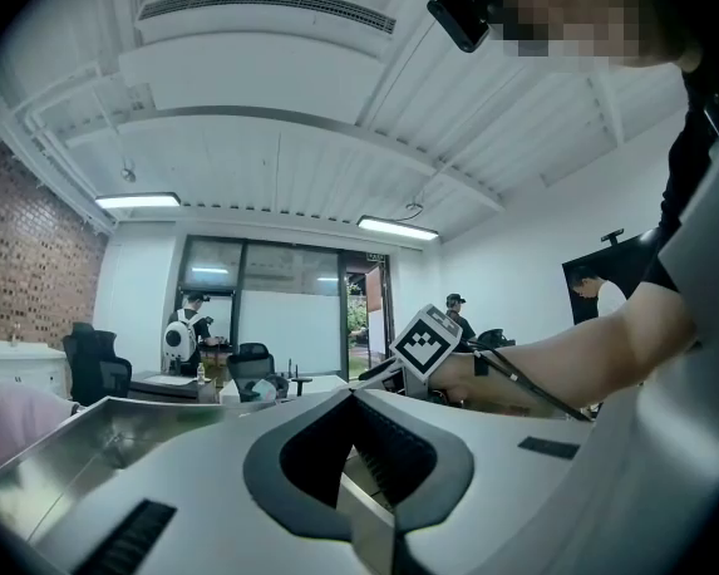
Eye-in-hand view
The actual distance between the surface at <187, 280> and the surface at <349, 196> is close to two hundred seventy-five centimetres.
Measured from the camera, the surface at <395, 257> is three hundred seventy-six centimetres away.
Of the surface at <434, 200> and the surface at <340, 271>, the one farther from the camera is the surface at <340, 271>.
The direct distance between the surface at <434, 200> and the surface at <395, 257> works out to one hundred forty-five centimetres.
The segment joining the surface at <195, 188> and the surface at <340, 271> has a length of two hundred sixty-one centimetres.
The surface at <187, 280> appears at a camera distance of two hundred thirty centimetres.
Measured from the camera, the surface at <398, 348> is twenty-three centimetres away.
